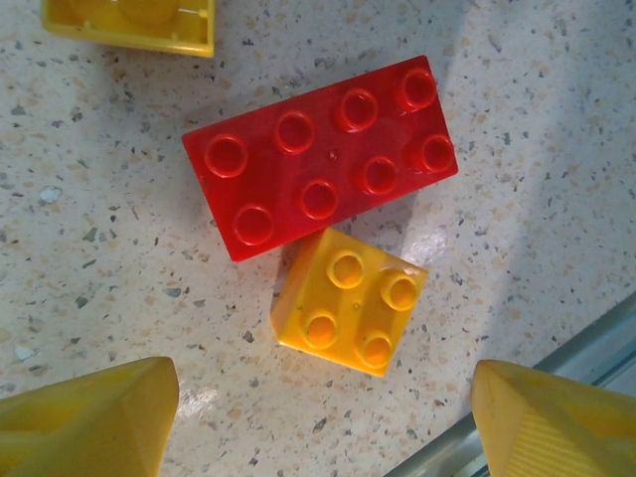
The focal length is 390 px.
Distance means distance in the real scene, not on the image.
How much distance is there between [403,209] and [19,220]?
104mm

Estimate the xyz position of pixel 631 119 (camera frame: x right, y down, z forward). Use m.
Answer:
(0.113, -0.042, 0.138)

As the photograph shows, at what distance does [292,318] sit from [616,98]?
5.39 inches

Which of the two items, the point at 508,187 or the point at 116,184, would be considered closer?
the point at 116,184

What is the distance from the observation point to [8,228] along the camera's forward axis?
0.095 metres

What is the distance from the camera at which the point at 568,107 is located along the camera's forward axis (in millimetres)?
131

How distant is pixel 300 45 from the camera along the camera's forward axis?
107 mm

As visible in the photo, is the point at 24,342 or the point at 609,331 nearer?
the point at 24,342

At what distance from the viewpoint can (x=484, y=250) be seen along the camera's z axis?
129 millimetres

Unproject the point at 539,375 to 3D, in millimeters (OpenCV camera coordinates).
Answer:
(46, 28, 79)

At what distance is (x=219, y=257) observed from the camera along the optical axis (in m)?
0.108

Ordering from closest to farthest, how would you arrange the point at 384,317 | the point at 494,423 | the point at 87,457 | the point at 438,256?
the point at 87,457 < the point at 494,423 < the point at 384,317 < the point at 438,256

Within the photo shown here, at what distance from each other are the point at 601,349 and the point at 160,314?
155 mm

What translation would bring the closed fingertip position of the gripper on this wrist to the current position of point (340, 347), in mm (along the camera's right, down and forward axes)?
(5, -6, 7)

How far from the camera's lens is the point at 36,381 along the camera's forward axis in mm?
100

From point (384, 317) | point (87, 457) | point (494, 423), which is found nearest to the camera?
point (87, 457)

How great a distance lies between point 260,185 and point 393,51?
0.061 metres

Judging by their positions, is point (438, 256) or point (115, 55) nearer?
point (115, 55)

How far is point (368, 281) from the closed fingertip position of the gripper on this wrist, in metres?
0.027

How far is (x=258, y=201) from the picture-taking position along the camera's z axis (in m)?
0.088

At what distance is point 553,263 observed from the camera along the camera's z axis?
0.448 feet

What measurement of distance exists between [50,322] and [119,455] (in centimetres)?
4.8

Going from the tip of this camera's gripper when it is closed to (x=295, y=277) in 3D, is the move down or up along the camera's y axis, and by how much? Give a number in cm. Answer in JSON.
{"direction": "up", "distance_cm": 2.3}

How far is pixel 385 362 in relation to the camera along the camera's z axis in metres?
0.103

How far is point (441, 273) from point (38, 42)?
127 mm

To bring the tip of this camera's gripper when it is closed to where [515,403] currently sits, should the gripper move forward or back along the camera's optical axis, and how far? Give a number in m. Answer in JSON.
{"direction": "back", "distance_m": 0.020}

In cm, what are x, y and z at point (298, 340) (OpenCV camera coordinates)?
(-0.5, 2.6, 9.7)
